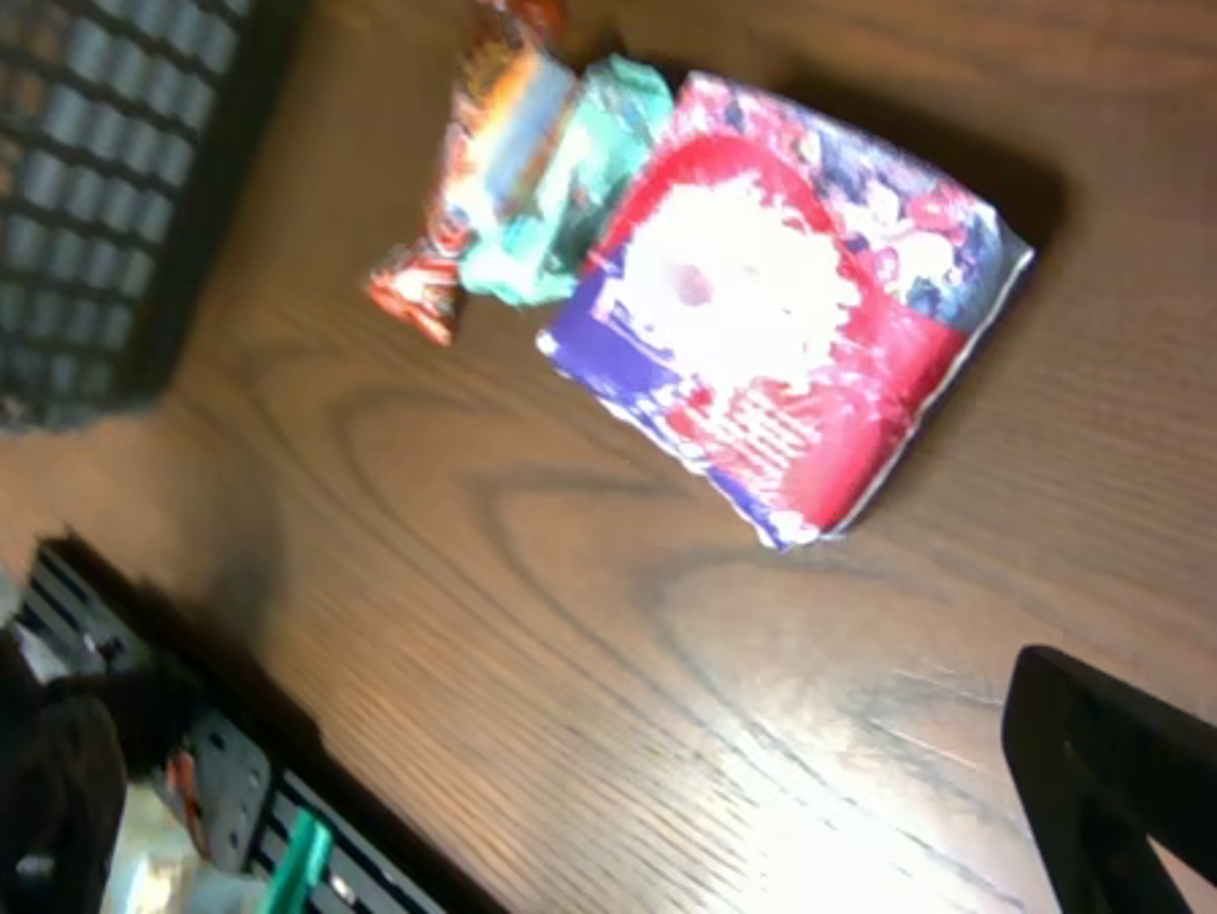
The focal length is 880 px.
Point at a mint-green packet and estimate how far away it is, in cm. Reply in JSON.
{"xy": [523, 263], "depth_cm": 36.7}
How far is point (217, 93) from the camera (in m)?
0.53
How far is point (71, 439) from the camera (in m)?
0.65
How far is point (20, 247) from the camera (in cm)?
46.7
